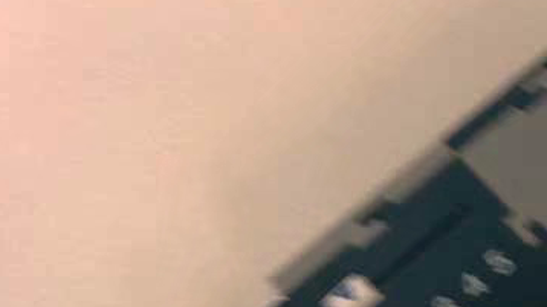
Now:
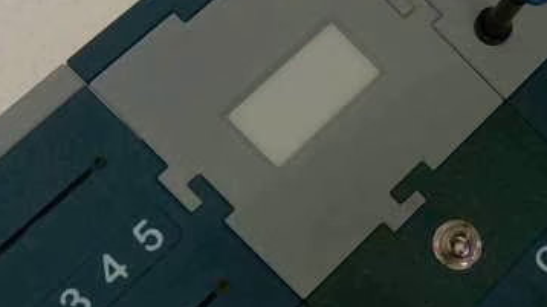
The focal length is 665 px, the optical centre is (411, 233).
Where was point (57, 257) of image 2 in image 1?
[434, 274]
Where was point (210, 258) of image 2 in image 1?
[543, 282]
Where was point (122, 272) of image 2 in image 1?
[483, 288]
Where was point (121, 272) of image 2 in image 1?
[481, 288]
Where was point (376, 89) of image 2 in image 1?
out of view
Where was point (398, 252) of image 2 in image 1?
out of view
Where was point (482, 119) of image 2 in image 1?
out of view
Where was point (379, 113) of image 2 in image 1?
out of view
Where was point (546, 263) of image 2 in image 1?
out of view
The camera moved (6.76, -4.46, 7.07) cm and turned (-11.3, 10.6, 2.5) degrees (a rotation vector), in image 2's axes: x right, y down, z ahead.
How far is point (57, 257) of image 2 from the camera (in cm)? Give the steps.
Same point in image 1: (434, 274)
Lens distortion: small
With the camera's turn undone = (434, 274) rotated by (11.3, -10.6, -2.5) degrees = (308, 143)
Disparity in x = 308 - 57 = 251 px
Pixels from centre = 308 - 411 = -103 px
Depth = (focal length * move right - pixels from centre * move ahead) / disparity = (665 * 6.76 - (-103) * 7.07) / 251 = (4495.4 - (-728.21)) / 251 = 5223.61 / 251 = 20.8 cm
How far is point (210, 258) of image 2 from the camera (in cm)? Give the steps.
Same point in image 1: (543, 282)
Lens distortion: small
With the camera's turn undone = (543, 282) rotated by (11.3, -10.6, -2.5) degrees = (417, 147)
Disparity in x = 417 - 210 = 207 px
Pixels from centre = 417 - 411 = 6 px
Depth = (focal length * move right - pixels from centre * move ahead) / disparity = (665 * 6.76 - 6 * 7.07) / 207 = (4495.4 - 42.42) / 207 = 4452.98 / 207 = 21.5 cm
